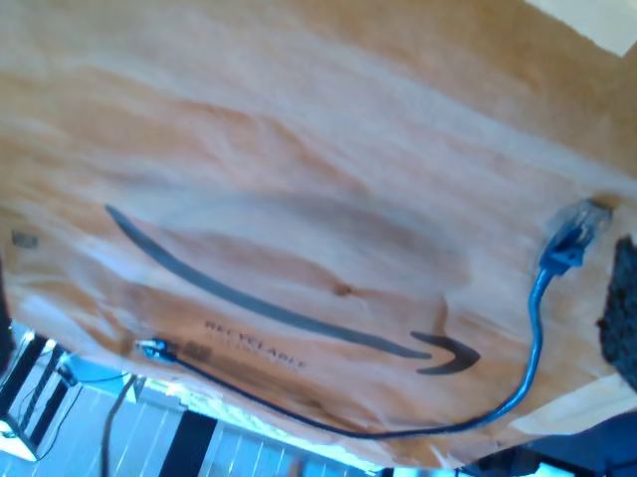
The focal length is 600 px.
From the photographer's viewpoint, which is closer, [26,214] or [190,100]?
[190,100]

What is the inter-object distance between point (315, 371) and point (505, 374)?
0.16 meters

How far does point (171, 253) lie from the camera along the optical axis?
40.3cm

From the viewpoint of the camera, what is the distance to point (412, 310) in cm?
38.2

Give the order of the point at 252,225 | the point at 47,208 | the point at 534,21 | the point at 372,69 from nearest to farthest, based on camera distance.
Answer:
the point at 534,21, the point at 372,69, the point at 252,225, the point at 47,208

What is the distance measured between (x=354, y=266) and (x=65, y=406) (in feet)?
6.63

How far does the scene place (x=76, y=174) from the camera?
13.82 inches

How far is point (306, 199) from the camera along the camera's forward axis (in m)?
0.31

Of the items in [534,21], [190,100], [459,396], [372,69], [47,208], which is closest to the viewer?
[534,21]

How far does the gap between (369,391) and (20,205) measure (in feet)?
0.98

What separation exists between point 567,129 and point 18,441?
6.574 feet

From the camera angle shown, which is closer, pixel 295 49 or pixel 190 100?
pixel 295 49

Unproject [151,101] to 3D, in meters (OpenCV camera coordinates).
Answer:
(-0.075, -0.064, 0.278)

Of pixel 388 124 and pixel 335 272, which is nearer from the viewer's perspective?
pixel 388 124

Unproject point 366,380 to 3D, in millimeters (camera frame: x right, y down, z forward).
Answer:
(41, 111, 489)

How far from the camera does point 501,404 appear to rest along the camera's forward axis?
18.06 inches

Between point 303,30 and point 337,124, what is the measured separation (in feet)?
0.15

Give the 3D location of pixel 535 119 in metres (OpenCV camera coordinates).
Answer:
(0.080, -0.044, 0.221)

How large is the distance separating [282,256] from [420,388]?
0.18m

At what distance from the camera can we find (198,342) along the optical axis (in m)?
0.52

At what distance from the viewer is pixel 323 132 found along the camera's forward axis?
0.859 ft

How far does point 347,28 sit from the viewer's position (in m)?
0.21

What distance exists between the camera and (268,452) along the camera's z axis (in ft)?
11.24
